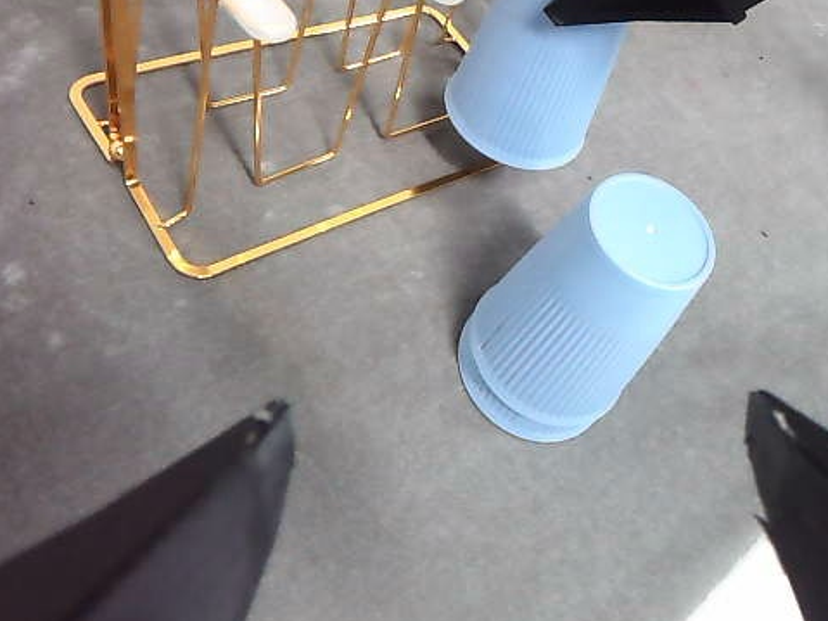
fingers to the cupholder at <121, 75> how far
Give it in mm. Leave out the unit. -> 302
